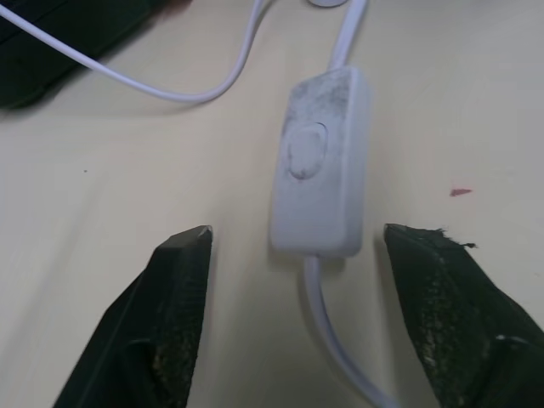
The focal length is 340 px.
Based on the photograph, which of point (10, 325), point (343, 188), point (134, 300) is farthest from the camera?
point (10, 325)

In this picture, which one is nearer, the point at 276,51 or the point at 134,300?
the point at 134,300

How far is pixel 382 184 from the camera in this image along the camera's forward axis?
0.386 feet

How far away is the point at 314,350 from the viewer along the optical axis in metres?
0.096

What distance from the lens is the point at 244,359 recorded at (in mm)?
98

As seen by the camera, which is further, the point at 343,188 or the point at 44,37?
the point at 44,37

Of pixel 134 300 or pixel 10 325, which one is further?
pixel 10 325

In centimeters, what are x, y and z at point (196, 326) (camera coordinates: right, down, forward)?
(-2.0, 3.2, 8.9)

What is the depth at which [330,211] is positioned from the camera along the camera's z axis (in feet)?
0.294

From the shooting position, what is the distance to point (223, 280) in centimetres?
11.3

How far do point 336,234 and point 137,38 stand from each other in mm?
191

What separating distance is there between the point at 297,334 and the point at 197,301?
3.1cm

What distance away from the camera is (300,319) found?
0.332 ft

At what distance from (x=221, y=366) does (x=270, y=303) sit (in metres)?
0.023

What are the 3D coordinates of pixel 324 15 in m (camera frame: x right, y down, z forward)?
(0.027, -0.100, 0.175)

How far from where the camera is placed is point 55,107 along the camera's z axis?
0.185m

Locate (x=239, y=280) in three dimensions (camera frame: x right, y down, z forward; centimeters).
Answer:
(-1.1, 2.5, 11.2)

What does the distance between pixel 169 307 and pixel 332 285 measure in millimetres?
55

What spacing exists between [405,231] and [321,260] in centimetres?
2.8

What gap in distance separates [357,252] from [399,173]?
4.3 cm

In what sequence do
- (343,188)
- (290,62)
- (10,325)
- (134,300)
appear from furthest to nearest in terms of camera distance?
(290,62) → (10,325) → (343,188) → (134,300)

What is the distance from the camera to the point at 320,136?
99 millimetres

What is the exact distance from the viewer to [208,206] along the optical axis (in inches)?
5.08
